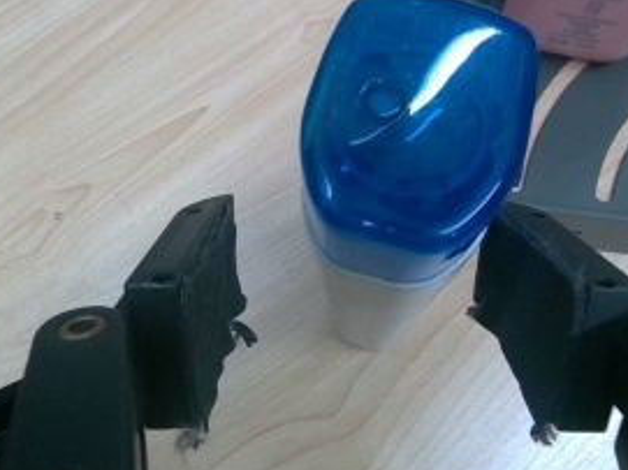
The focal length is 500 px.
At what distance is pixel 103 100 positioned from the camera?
10.56 inches

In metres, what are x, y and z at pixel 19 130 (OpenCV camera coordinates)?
(-0.158, -0.056, 0.267)

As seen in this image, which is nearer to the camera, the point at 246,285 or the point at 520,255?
the point at 520,255

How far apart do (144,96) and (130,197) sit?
0.191 feet

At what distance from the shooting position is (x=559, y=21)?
22.6cm

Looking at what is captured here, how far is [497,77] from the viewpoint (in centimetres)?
7.1

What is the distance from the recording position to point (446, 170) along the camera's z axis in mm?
68

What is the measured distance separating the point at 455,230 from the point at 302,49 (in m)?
0.226

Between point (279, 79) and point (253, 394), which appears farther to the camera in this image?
point (279, 79)

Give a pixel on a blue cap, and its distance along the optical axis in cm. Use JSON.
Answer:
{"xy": [413, 137], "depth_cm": 6.9}

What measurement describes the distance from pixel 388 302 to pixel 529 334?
26 millimetres

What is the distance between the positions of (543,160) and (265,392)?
0.168 meters

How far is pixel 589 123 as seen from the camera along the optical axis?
0.800ft

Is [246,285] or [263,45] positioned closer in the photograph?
[246,285]

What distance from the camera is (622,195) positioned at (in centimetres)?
23.2

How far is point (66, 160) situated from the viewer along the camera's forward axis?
0.259 meters

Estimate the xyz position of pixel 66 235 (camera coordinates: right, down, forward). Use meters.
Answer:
(-0.122, 0.000, 0.247)

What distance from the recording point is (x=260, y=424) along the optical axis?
0.712ft
